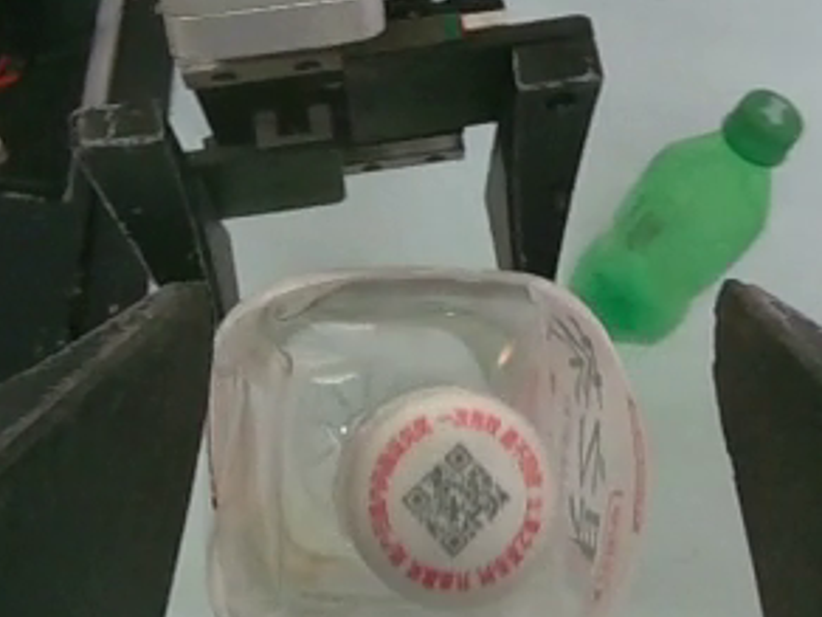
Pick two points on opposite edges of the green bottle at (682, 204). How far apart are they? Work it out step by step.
Real size ≈ 5.9 cm
Edge pixels: (645, 173), (742, 254)
Size in pixels = √((742 - 645)² + (254 - 173)²) = 126 px
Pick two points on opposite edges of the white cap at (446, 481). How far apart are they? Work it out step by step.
Real size ≈ 3.0 cm
Edge pixels: (446, 387), (446, 604)
Size in pixels = 604 - 387 = 217 px
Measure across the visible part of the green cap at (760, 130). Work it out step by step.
Real size ≈ 3.0 cm
Edge pixels: (741, 156), (783, 100)
Size in pixels = √((783 - 741)² + (156 - 100)²) = 70 px
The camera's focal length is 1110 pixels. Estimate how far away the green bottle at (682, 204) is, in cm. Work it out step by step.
Distance = focal length · real size / size in pixels = 1110 · 5.9 / 126 = 52.0 cm
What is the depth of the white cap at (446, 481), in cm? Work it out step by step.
Distance = focal length · real size / size in pixels = 1110 · 3.0 / 217 = 15.3 cm
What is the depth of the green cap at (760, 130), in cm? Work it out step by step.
Distance = focal length · real size / size in pixels = 1110 · 3.0 / 70 = 47.6 cm
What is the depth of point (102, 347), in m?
0.115
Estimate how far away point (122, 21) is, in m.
0.596
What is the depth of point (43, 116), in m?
0.531
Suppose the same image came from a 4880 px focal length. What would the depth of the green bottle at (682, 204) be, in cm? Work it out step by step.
Distance = focal length · real size / size in pixels = 4880 · 5.9 / 126 = 228.5 cm
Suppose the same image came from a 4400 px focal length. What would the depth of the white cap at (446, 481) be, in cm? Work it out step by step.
Distance = focal length · real size / size in pixels = 4400 · 3.0 / 217 = 60.8 cm
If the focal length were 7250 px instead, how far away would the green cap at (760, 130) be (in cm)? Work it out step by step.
Distance = focal length · real size / size in pixels = 7250 · 3.0 / 70 = 310.7 cm
